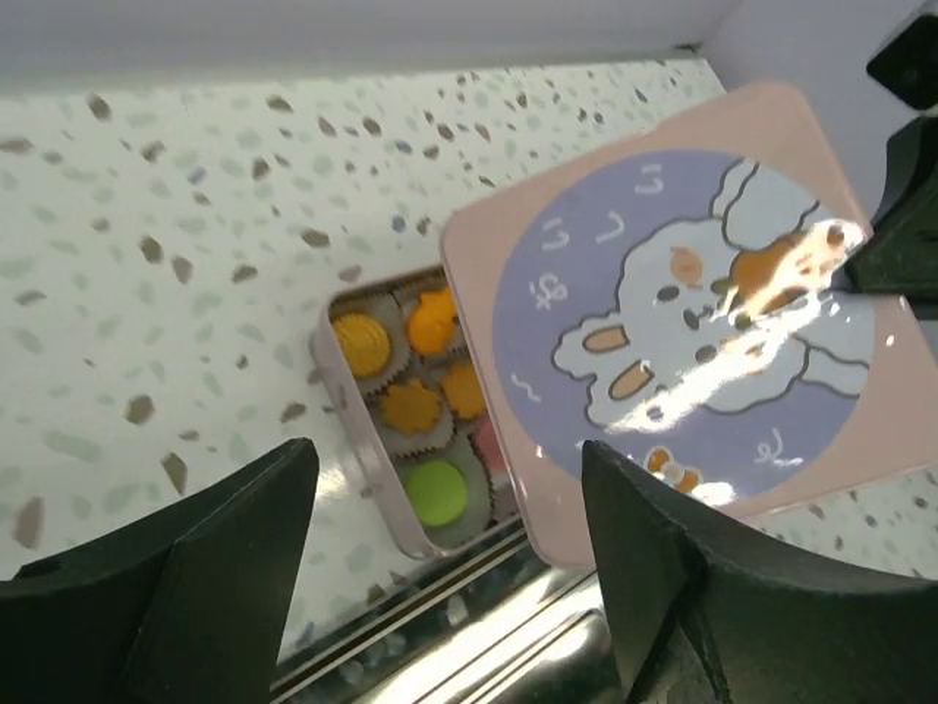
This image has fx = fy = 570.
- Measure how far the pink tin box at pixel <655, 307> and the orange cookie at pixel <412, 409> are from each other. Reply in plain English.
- My estimate is 19.0 cm.
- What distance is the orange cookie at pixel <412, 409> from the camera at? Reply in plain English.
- Around 38.8 cm.
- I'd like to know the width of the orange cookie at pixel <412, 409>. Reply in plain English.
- Somewhere near 4.1 cm.
